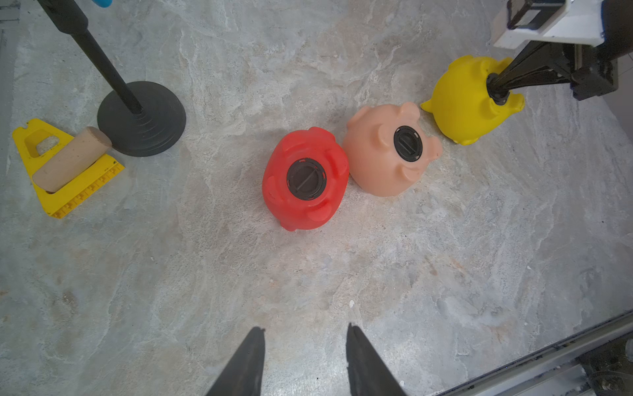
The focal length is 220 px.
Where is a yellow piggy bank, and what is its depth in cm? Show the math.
Location: (467, 113)
Endpoints: (452, 62), (496, 126)
Apparent size = sqrt((496 - 452)^2 + (126 - 62)^2) = 78 px
Real size: about 12.0 cm
Distance from the camera = focal length * real size / apparent size = 220 * 12.0 / 78 = 33.8 cm
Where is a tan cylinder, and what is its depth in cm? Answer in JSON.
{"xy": [91, 143], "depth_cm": 26.3}
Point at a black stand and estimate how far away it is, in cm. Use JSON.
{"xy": [141, 118], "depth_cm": 30.5}
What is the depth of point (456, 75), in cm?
35.0
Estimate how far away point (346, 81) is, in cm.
39.9
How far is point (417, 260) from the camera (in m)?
0.326
